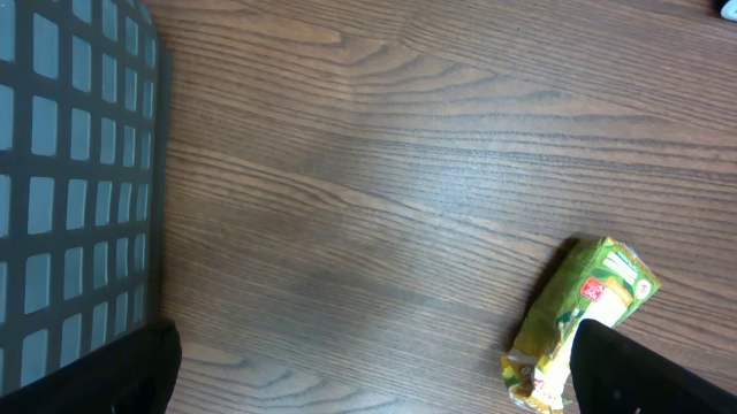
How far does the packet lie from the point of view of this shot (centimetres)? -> 26.4
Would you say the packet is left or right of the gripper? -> right
